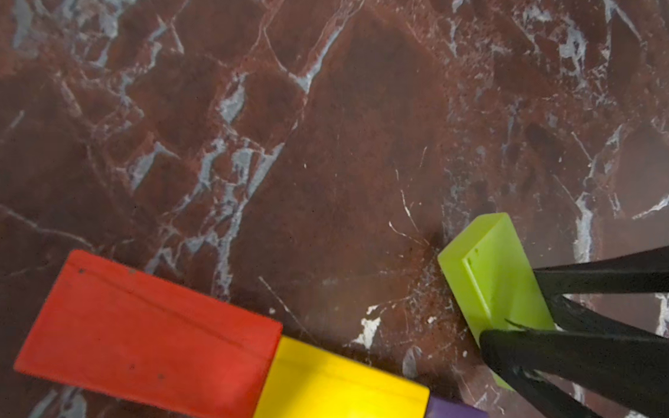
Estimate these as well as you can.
Camera distance of the worktop at 228,56 in inches? 5.7
how far away is the point at 463,108 from the camera in this shot
[inches] 7.2
Looking at this photo, is the point at 144,204 or the point at 291,37 farther from where the picture was taken? point at 291,37
